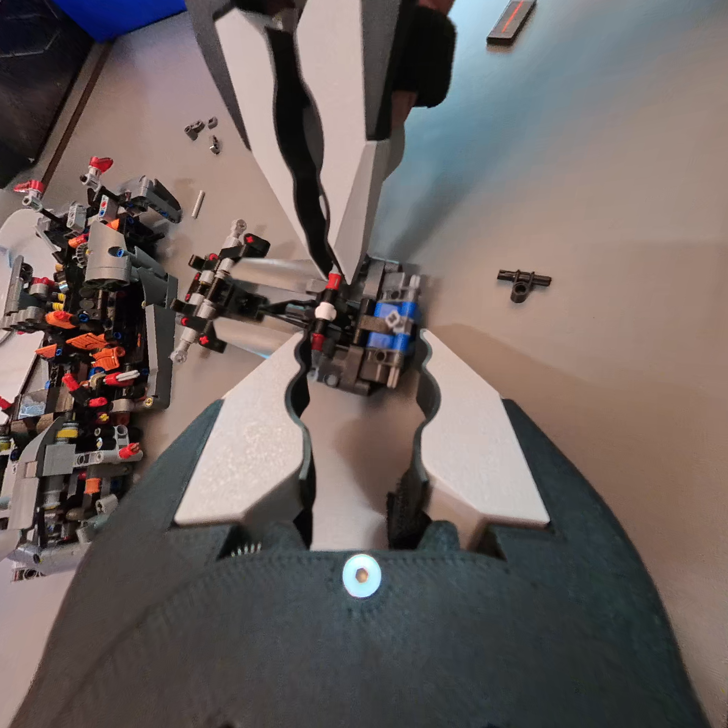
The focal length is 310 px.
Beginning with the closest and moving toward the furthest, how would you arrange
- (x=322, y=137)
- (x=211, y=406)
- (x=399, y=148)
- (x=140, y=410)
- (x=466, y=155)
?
(x=211, y=406), (x=322, y=137), (x=399, y=148), (x=466, y=155), (x=140, y=410)

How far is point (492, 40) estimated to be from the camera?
0.191 meters

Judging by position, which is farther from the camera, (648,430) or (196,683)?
(648,430)

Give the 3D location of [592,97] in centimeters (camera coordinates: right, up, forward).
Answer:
(12.3, 14.3, 16.4)

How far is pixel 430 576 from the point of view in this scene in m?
0.049

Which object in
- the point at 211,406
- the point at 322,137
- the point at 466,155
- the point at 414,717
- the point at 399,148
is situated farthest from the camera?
the point at 466,155

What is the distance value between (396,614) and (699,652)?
141mm

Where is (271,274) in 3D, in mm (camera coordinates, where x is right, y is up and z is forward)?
(-53, 51, 175)

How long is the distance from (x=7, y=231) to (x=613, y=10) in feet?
1.850

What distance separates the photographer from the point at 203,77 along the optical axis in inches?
11.45

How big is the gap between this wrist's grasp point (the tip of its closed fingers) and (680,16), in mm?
232

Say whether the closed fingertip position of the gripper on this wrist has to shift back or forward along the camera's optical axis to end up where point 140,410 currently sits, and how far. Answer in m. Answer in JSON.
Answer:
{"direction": "forward", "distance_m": 0.054}

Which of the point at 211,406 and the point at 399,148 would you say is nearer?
the point at 211,406

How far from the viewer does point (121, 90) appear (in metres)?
0.338

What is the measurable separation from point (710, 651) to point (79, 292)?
0.376 metres

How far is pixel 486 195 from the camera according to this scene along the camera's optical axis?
171mm

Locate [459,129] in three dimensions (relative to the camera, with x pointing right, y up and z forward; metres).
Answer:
(0.058, 0.143, 0.186)

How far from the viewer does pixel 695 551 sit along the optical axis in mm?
112

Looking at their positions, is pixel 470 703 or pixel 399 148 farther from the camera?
pixel 399 148

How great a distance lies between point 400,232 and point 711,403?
0.529ft

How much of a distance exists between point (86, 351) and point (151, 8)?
39.6 centimetres

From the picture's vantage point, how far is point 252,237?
0.604ft

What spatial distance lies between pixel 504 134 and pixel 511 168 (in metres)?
0.024

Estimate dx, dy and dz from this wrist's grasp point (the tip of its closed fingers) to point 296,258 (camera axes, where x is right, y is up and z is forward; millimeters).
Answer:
(-45, 55, 53)

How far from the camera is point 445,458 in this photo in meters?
0.073

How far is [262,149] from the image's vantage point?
0.430 ft

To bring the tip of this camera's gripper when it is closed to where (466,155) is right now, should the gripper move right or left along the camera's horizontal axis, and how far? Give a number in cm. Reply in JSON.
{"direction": "right", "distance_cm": 6.0}
